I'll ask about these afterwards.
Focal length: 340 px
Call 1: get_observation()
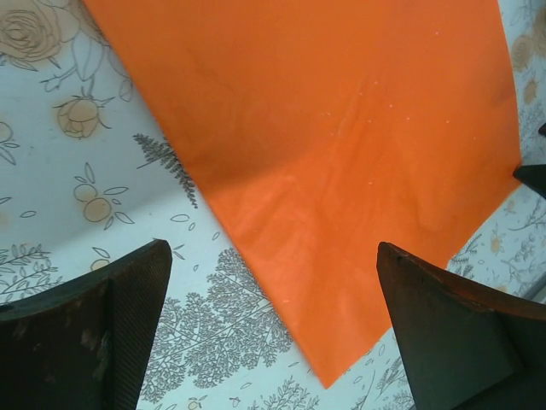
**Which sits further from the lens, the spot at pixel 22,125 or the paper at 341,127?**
My answer is the paper at 341,127.

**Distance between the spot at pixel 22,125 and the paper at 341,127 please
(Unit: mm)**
About 174 millimetres apart.

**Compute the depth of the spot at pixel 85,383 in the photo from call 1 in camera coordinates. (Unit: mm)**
It's about 84 millimetres away.

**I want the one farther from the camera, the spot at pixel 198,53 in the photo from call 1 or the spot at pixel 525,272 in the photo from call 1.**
The spot at pixel 525,272 in the photo from call 1 is further.

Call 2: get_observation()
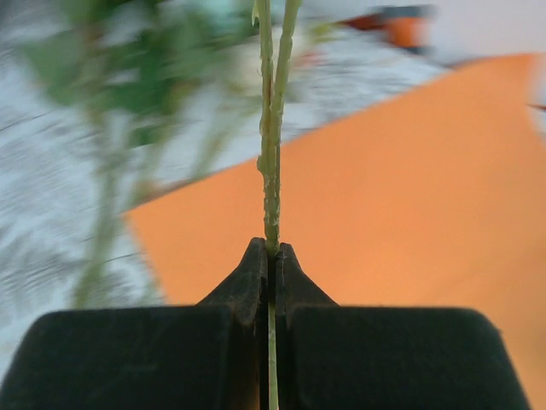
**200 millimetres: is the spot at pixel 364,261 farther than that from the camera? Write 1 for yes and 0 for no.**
1

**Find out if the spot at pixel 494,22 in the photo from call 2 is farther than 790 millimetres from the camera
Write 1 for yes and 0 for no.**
0

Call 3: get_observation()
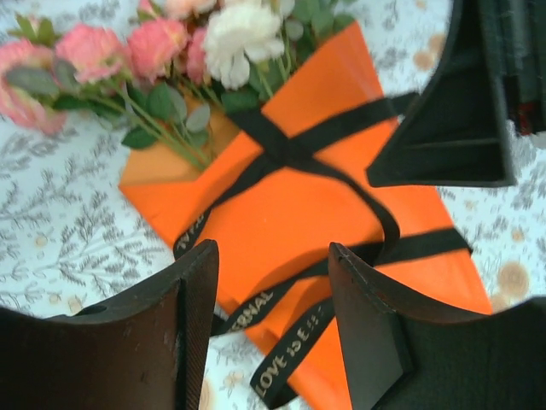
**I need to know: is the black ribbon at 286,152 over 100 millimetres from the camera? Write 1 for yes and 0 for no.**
1

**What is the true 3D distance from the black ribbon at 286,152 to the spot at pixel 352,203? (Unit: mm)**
Close to 81 millimetres.

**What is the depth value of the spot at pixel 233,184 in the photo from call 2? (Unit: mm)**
About 377 millimetres from the camera.

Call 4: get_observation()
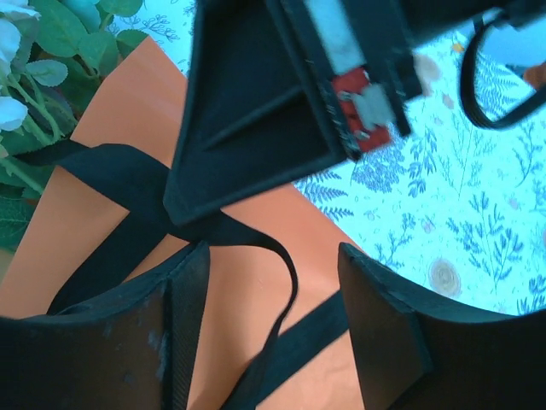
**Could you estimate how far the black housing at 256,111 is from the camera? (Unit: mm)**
Its depth is about 107 millimetres.

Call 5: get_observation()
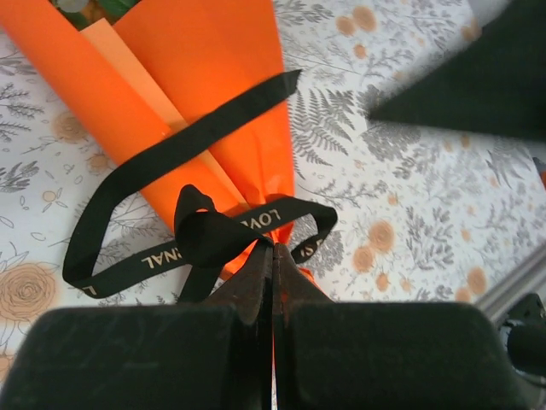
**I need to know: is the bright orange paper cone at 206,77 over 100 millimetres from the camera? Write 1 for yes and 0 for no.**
1

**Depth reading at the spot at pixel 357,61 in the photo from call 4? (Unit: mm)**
77 millimetres from the camera.

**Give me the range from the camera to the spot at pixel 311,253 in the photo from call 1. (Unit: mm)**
226 millimetres, roughly.

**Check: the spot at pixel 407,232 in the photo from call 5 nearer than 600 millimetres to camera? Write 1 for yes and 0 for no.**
1

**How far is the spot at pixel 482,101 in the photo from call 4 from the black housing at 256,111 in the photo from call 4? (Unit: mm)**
roughly 462 millimetres

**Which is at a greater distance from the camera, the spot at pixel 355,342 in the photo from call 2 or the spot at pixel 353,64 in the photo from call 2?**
My answer is the spot at pixel 353,64 in the photo from call 2.

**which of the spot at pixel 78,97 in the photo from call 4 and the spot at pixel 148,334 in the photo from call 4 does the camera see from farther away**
The spot at pixel 78,97 in the photo from call 4 sits farther back.

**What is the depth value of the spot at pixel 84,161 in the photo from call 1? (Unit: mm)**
Roughly 158 millimetres.

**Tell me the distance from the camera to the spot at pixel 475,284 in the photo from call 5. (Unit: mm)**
I'd say 470 millimetres.

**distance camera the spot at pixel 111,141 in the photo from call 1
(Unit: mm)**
Somewhere near 162 millimetres.

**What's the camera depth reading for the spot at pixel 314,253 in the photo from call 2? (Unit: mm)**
About 386 millimetres.

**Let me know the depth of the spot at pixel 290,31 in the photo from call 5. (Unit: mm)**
That's 407 millimetres.

